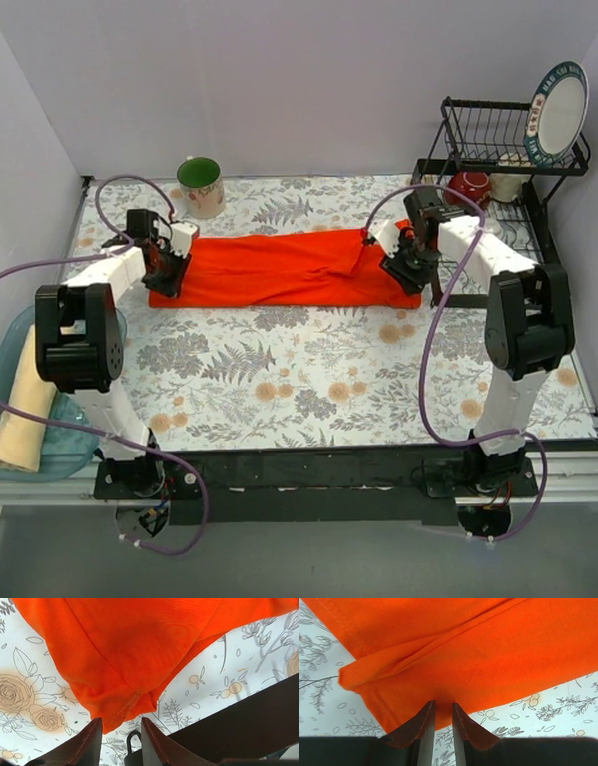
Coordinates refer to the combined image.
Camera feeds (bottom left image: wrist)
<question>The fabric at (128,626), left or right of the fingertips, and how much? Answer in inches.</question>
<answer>0.2 in right</answer>
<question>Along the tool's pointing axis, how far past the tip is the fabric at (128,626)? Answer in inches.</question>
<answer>2.1 in</answer>
